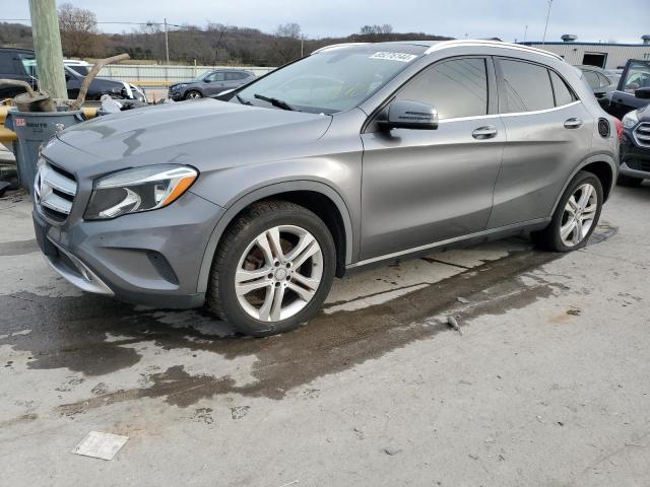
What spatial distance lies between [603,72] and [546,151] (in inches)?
431

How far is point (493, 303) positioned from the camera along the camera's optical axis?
13.0ft

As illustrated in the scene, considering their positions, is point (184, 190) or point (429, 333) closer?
point (184, 190)

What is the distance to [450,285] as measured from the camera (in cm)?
425

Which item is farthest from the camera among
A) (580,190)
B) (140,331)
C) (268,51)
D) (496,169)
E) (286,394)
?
(268,51)

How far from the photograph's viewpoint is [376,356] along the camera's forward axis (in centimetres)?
319

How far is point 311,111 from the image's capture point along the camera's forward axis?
3529 mm

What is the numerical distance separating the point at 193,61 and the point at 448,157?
46.2 metres

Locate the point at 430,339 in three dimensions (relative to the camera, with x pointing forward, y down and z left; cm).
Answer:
(342, 57, -63)

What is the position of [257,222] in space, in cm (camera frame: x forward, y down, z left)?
(301, -11, 36)

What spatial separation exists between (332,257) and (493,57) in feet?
6.54

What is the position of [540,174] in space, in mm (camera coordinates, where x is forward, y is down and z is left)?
(4457, -543, -1683)

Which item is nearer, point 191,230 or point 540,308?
point 191,230

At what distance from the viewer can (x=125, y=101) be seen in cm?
787

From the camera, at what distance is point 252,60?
48.5 meters

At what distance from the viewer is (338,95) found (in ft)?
12.0

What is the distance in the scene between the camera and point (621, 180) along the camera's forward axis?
28.3 ft

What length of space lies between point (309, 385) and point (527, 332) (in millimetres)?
1510

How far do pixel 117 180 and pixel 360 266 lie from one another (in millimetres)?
1521

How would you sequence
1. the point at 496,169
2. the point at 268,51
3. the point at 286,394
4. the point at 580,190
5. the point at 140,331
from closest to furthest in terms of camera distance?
the point at 286,394
the point at 140,331
the point at 496,169
the point at 580,190
the point at 268,51

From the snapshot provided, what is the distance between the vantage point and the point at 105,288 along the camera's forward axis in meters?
2.89

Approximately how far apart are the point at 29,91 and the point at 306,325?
14.3 feet

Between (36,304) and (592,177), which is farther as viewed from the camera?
(592,177)
